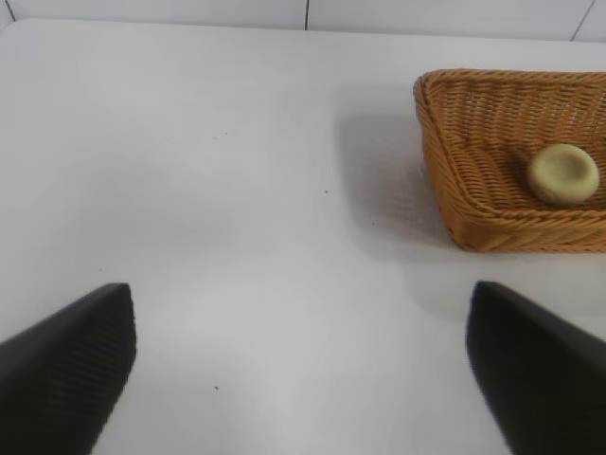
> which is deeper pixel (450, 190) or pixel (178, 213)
pixel (178, 213)
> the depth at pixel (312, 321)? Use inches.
15.1 in
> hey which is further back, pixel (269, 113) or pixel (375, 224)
pixel (269, 113)
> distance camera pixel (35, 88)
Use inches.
22.0 in
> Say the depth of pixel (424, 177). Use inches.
20.0 in
